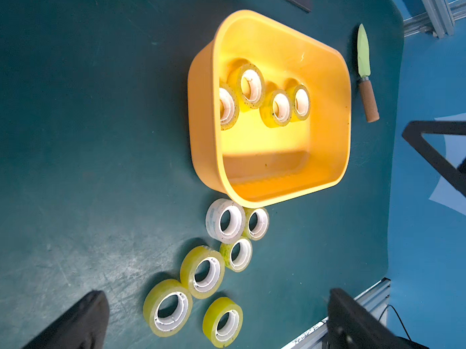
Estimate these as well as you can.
**Question:** how far to strafe and how far to raise or lower to aim at the tape roll at (x=165, y=326)
Give it in cm. Round it.
**Answer:** left by 5 cm and down by 14 cm

**Question:** What's the fingertip-to-target distance if the target is the yellowish roll at (x=238, y=263)? Give it in cm. Round it.
**Answer:** 19 cm

**Question:** Moving forward 3 cm along where it's aimed, does the hand stay short of the tape roll at (x=165, y=326)?
**Answer:** yes

**Question:** Distance between end-effector fingertips and the yellow box at (x=265, y=165)? Give it in cm. Round it.
**Answer:** 22 cm

